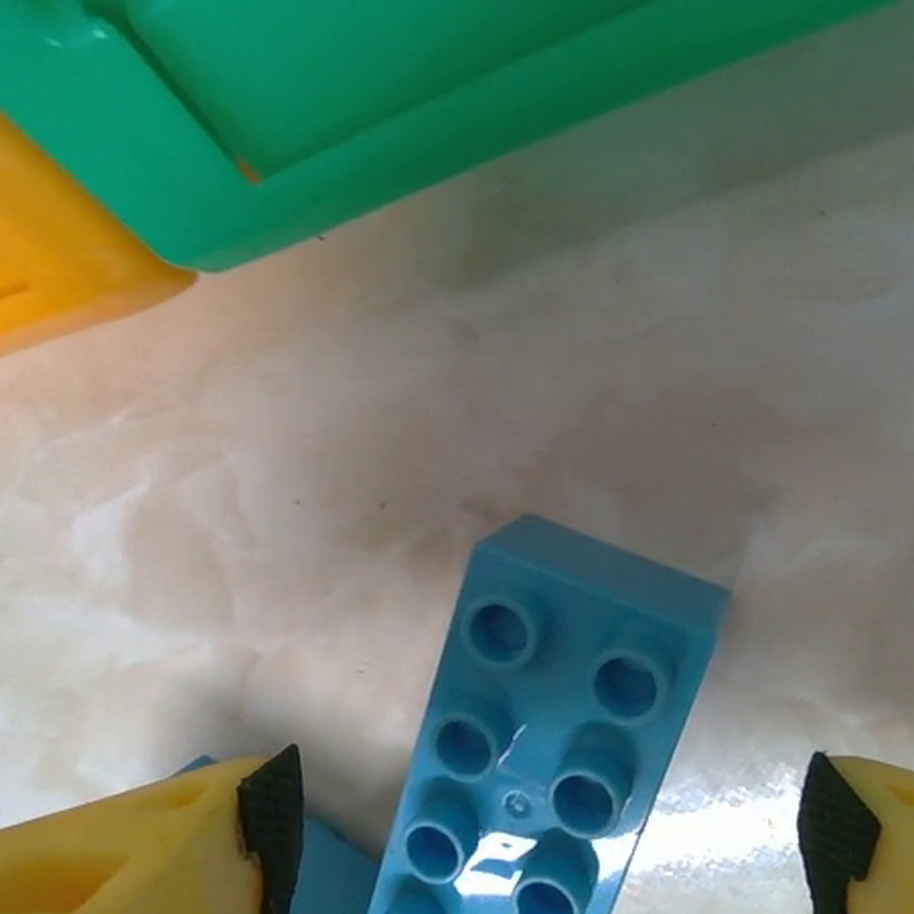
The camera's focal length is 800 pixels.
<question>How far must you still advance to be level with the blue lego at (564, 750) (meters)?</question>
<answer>0.007 m</answer>
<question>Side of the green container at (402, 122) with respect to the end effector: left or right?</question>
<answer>Left</answer>
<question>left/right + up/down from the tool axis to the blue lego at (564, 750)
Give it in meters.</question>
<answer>Right: 0.002 m, up: 0.000 m</answer>
